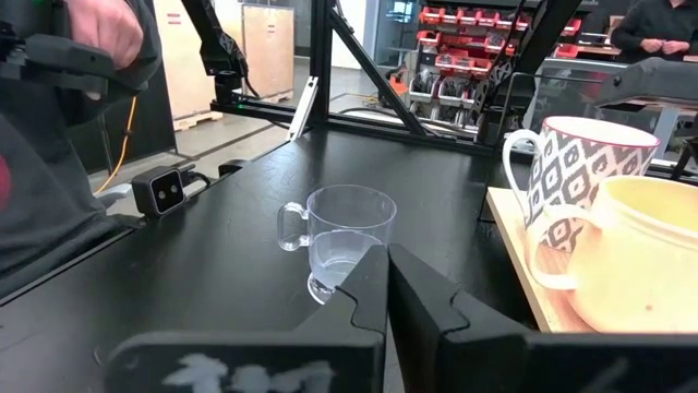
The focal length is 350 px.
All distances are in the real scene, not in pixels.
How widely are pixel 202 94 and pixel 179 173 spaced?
3.016m

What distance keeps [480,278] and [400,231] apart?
0.104 m

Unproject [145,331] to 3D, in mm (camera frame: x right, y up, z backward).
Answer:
(-154, -100, -262)

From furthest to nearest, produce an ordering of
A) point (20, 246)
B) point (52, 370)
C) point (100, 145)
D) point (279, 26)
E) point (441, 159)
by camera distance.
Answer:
point (279, 26)
point (100, 145)
point (441, 159)
point (20, 246)
point (52, 370)

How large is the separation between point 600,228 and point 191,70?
10.747 feet

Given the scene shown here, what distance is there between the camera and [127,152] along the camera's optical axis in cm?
231.0

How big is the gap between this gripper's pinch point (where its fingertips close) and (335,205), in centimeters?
20.4

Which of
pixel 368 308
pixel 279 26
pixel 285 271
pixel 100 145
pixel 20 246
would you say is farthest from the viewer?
pixel 279 26

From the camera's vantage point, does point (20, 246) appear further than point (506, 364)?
Yes

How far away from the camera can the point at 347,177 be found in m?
0.543

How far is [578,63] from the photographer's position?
1095 mm

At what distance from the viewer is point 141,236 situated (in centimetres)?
36.8

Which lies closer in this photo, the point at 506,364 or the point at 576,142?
the point at 506,364

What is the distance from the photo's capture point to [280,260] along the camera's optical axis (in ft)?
1.154

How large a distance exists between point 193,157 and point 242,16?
1398 mm

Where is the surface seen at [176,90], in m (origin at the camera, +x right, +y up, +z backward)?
(-1.409, 0.866, -2.828)

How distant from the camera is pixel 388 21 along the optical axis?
422.2 cm

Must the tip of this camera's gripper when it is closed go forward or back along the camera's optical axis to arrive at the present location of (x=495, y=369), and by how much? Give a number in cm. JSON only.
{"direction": "back", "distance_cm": 6.8}

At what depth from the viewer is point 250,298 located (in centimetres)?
30.1

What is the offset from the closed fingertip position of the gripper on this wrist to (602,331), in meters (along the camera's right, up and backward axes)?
(0.141, -0.062, -0.101)

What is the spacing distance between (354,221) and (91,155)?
7.802 feet

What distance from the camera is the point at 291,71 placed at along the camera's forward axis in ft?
11.851

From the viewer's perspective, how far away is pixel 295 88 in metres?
3.618

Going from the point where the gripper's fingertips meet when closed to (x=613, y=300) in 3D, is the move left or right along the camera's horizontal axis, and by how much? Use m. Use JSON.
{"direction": "right", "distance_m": 0.139}

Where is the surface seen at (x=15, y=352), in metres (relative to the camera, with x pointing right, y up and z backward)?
(-0.228, -0.105, -0.239)

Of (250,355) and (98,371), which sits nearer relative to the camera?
(250,355)

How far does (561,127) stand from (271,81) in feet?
11.472
